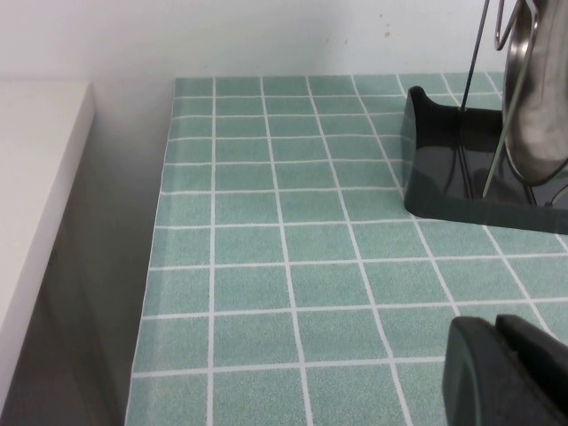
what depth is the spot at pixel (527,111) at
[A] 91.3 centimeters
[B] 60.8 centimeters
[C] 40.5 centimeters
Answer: C
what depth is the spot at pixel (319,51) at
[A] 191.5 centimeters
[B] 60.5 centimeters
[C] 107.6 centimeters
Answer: B
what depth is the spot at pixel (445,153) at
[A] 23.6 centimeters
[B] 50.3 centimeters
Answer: B
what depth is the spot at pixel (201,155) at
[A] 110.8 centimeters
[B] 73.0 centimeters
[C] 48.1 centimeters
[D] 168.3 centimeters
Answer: C
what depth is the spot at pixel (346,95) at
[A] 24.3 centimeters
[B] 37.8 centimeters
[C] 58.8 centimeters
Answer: C
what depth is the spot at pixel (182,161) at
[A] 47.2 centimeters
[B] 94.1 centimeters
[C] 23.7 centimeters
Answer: A
